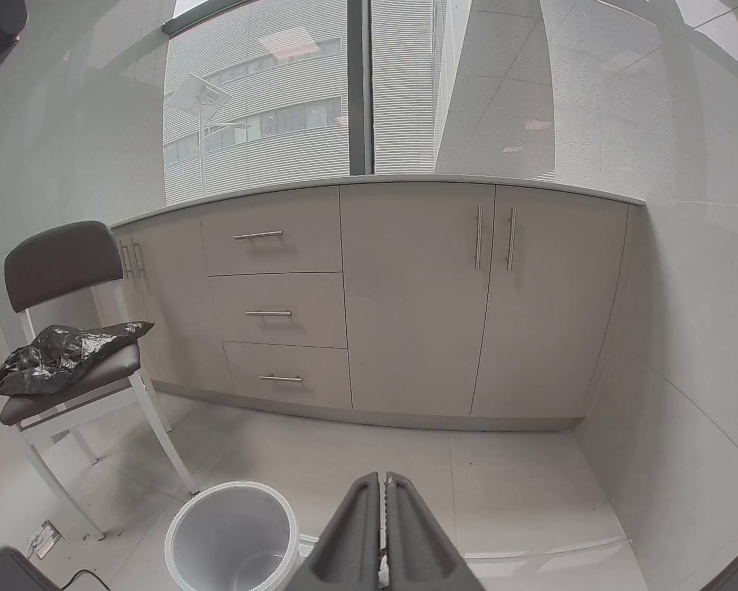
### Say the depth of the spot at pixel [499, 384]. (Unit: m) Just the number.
0.716

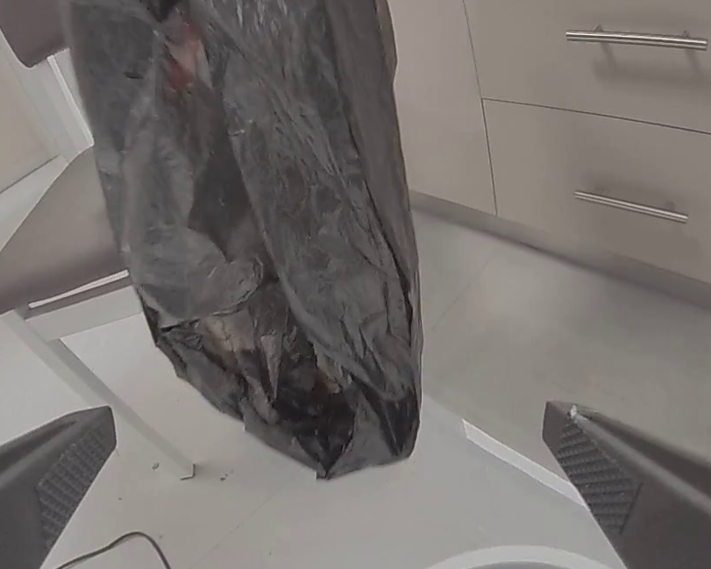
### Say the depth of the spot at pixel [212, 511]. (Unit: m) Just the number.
0.643

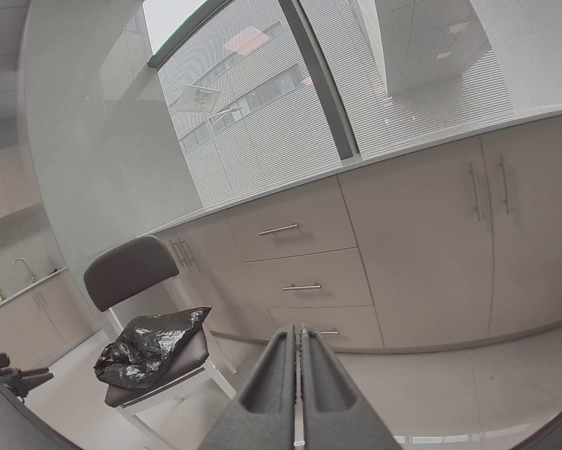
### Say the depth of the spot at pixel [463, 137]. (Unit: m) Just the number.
0.376

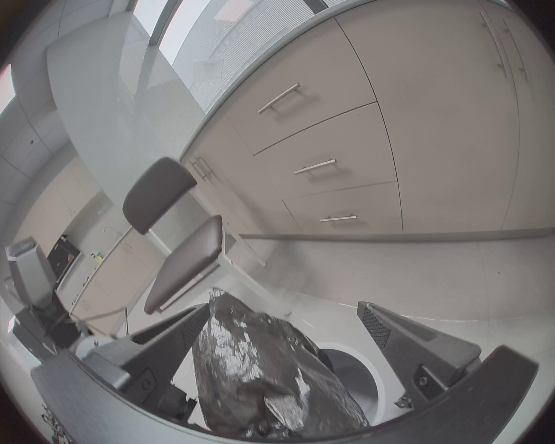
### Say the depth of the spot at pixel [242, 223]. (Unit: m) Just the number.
1.061

